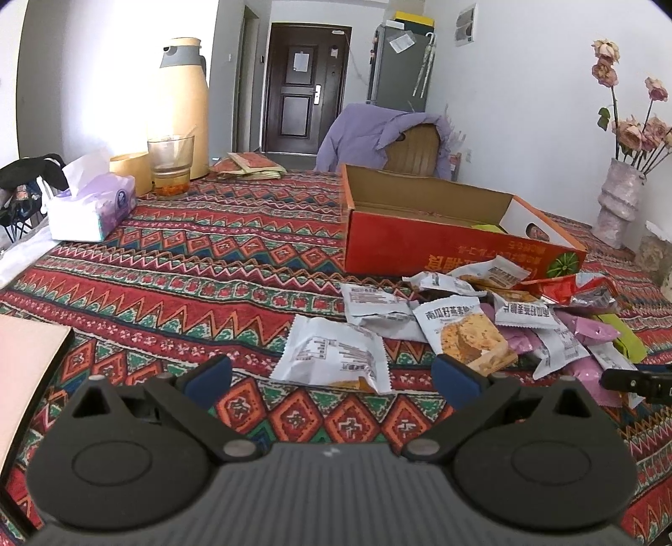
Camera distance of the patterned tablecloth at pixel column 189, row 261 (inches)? 12.7 in
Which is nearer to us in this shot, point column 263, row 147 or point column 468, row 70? point column 468, row 70
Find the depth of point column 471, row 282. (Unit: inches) 11.6 in
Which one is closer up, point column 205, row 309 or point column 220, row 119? point column 205, row 309
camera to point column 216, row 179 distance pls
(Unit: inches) 23.3 in
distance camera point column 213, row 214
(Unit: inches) 17.2 in
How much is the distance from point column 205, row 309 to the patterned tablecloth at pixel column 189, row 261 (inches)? 3.7 in
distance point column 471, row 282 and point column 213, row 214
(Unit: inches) 14.2 in
